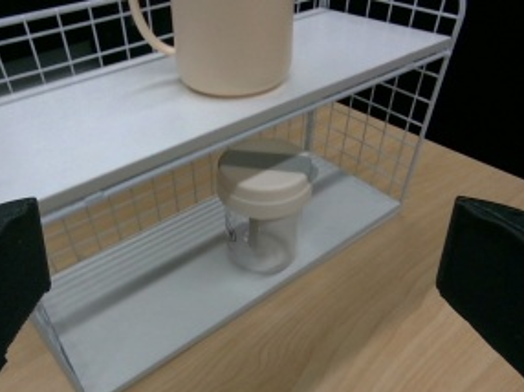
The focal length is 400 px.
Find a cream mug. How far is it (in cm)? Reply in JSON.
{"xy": [231, 50], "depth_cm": 24.9}
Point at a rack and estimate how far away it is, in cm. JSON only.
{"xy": [59, 118], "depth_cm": 27.1}
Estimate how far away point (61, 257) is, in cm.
44.3
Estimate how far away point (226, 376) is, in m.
0.335
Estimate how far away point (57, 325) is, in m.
0.365
